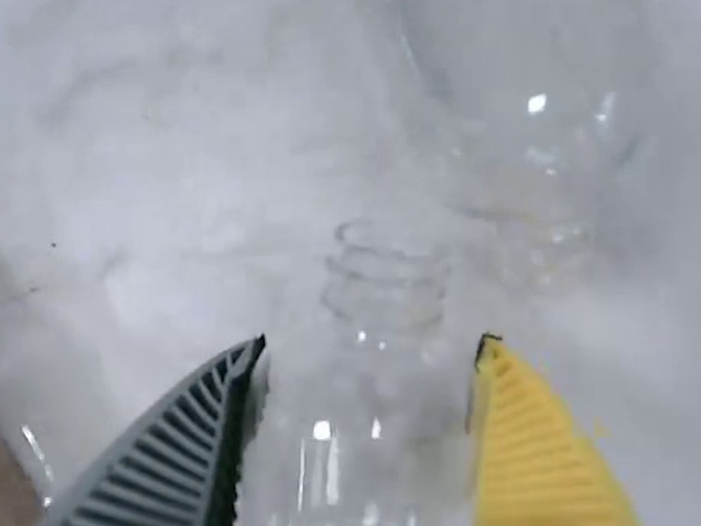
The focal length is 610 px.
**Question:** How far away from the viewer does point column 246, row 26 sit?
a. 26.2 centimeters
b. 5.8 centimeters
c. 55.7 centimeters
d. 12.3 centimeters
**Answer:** d.

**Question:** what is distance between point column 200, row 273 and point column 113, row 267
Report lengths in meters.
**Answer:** 0.022 meters.

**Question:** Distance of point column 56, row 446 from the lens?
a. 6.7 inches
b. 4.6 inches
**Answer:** a.

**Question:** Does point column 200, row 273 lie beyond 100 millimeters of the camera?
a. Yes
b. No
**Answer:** a.

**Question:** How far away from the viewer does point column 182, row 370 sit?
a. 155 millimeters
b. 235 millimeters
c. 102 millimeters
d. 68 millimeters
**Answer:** a.

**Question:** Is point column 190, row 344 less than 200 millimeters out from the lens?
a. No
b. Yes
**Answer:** b.

